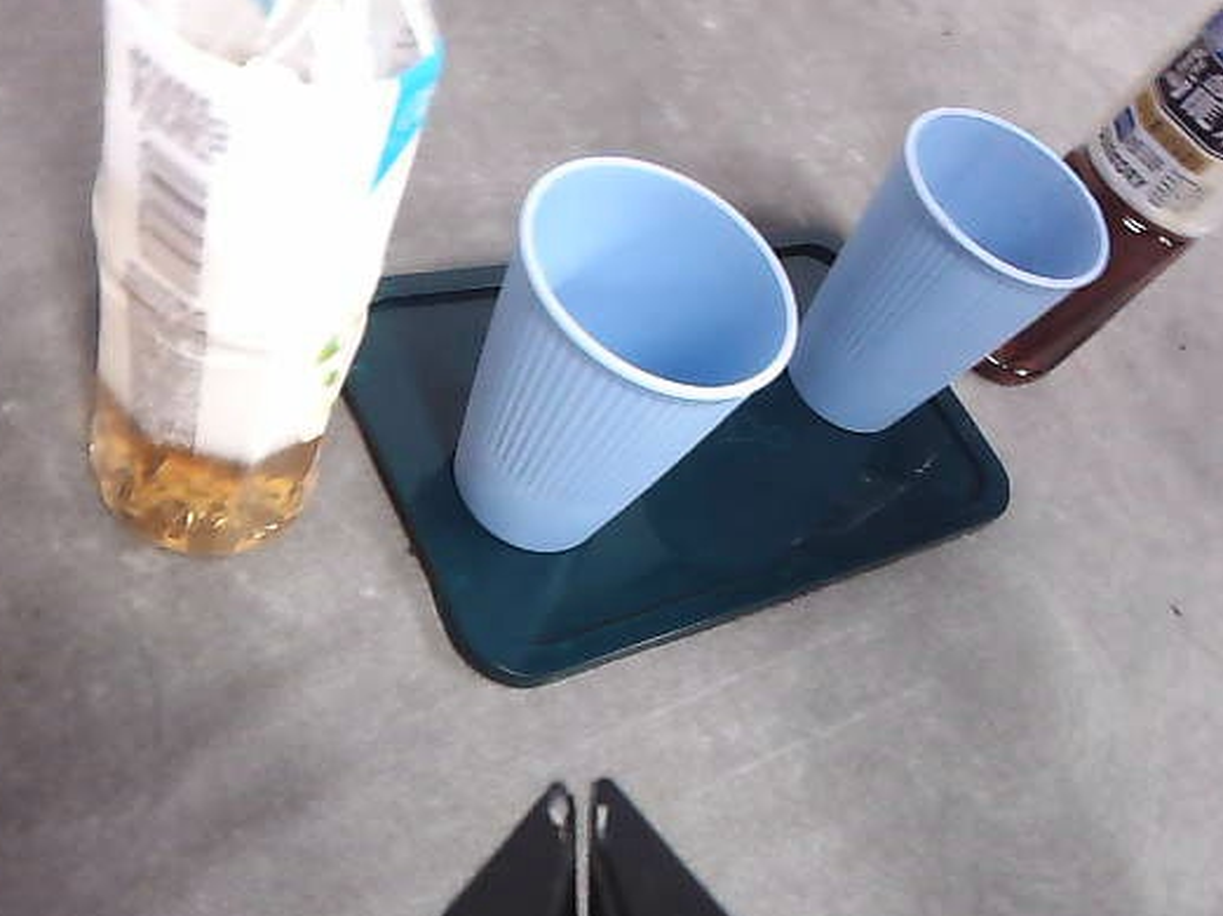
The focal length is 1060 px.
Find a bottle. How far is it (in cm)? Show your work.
Pixel: (1214, 120)
Opposite edges: (1097, 132), (1199, 236)
Size in the image = √((1199 - 1097)² + (236 - 132)²) = 146 px
True size ≈ 5.9 cm
Depth = focal length · true size / size in the image = 1060 · 5.9 / 146 = 42.8 cm
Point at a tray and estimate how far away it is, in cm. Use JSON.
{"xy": [787, 503], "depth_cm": 42.6}
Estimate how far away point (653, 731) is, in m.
0.358
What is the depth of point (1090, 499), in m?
0.505
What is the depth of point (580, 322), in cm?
35.8
